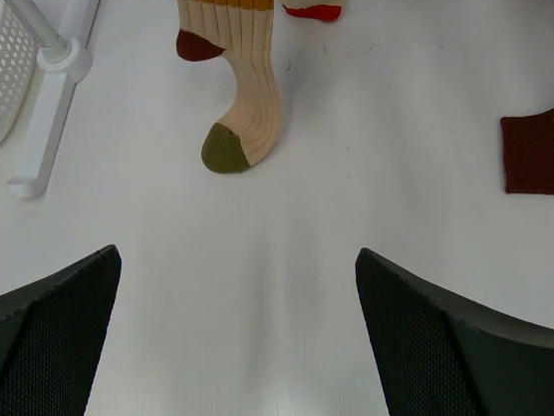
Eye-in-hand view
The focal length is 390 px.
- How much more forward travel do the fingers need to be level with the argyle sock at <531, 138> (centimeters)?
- 17.3 centimeters.
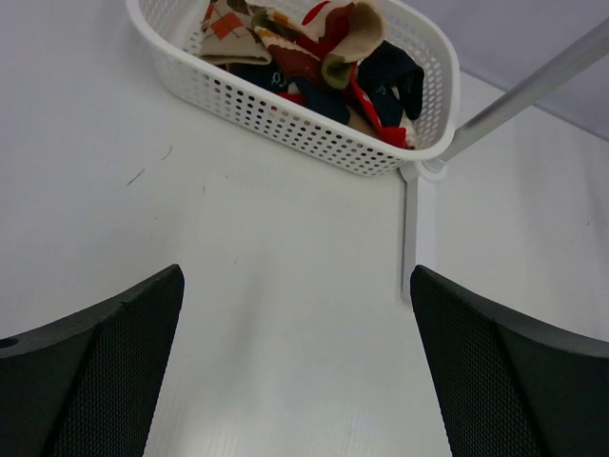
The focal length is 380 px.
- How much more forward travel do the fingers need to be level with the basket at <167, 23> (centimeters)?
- 36.5 centimeters.
